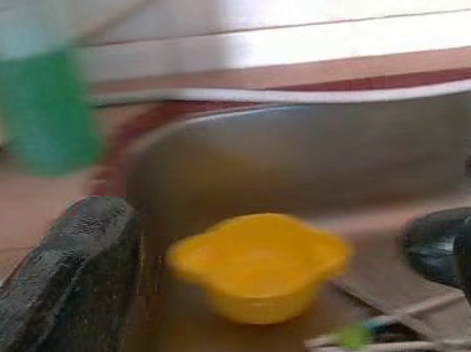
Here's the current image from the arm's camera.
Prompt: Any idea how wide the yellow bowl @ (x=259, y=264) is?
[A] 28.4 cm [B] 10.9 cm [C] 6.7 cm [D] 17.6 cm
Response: [B]

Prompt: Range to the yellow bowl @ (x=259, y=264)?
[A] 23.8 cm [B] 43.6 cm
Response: [B]

